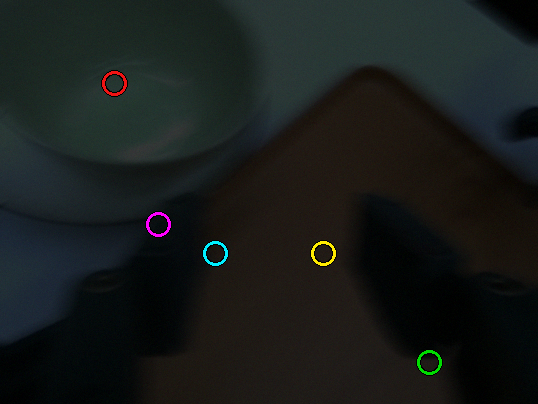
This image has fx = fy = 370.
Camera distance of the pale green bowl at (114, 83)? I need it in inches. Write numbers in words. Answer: Nine inches.
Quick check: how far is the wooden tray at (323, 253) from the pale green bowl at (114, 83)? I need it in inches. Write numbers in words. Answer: Seven inches.
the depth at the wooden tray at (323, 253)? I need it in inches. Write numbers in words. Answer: Nine inches.
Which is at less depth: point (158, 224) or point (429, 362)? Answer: Point (158, 224).
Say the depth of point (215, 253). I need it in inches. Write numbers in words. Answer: Eight inches.
